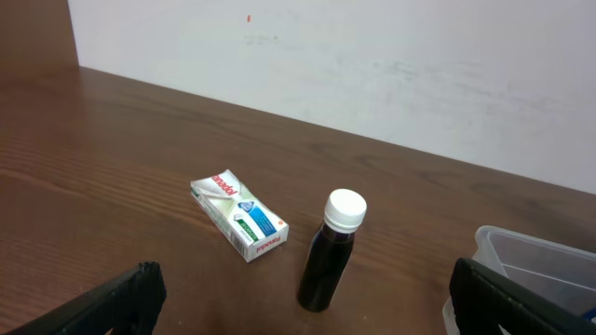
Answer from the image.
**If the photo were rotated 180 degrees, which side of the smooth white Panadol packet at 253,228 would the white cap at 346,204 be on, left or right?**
left

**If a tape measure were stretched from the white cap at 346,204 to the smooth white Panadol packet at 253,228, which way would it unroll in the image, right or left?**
left

